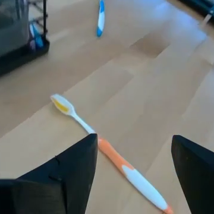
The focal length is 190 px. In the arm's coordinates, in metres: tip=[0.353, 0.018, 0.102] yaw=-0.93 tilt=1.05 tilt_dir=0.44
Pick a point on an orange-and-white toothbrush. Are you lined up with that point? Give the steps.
Orange-and-white toothbrush: pixel (115, 163)
Going straight down, the gripper lands at: (91, 192)
Offset right in the image ≈ 0.024 m
Offset up in the image ≈ 0.031 m
Image right, in the arm's axes = (cos(yaw), sin(yaw)) = (cos(-0.93), sin(-0.93)) = (0.598, -0.802)
Image up, in the arm's axes = (-sin(yaw), cos(yaw)) = (0.802, 0.598)
Move = offset right × image right + offset up × image up = 0.024 × (0.598, -0.802) + 0.031 × (0.802, 0.598) = (0.039, -0.001) m
New position = tip + move = (0.353, 0.018) + (0.039, -0.001) = (0.392, 0.017) m
Distance to move = √(0.039² + (-0.001)²) = 0.039 m
Lined up (within 0.02 m)? 0.039 ≥ 0.02, so no
